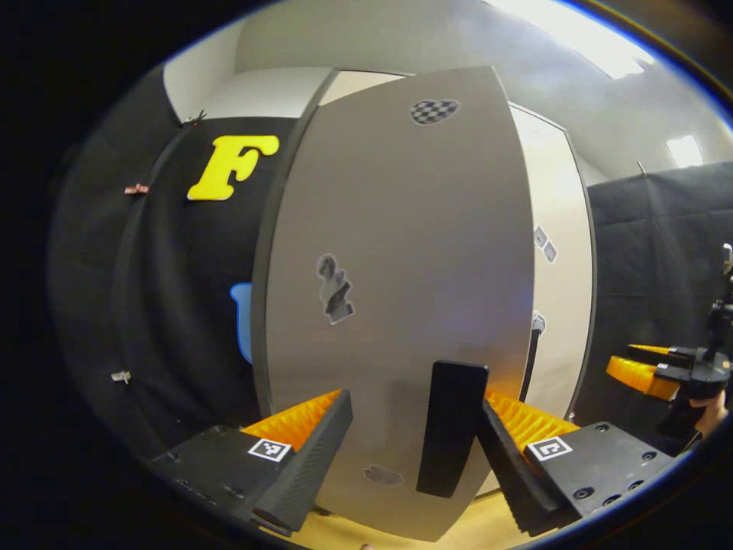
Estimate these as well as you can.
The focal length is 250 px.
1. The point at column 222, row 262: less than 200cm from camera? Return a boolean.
True
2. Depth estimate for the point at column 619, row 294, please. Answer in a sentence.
The point at column 619, row 294 lies at roughly 70.5cm from the camera.
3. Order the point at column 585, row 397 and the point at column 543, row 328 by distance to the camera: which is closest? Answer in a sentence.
Between the point at column 585, row 397 and the point at column 543, row 328, the lens is nearest to the point at column 543, row 328.
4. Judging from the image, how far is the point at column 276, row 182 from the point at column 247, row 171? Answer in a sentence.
The 3D distance between the point at column 276, row 182 and the point at column 247, row 171 comes to 64.3cm.
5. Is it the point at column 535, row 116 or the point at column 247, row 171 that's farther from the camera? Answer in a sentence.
Out of the point at column 535, row 116 and the point at column 247, row 171, the one further from the camera is the point at column 247, row 171.
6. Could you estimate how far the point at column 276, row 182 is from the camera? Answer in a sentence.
The z-distance from the camera to the point at column 276, row 182 is 28.1cm.
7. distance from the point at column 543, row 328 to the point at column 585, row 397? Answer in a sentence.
The distance from the point at column 543, row 328 to the point at column 585, row 397 is 115.0cm.
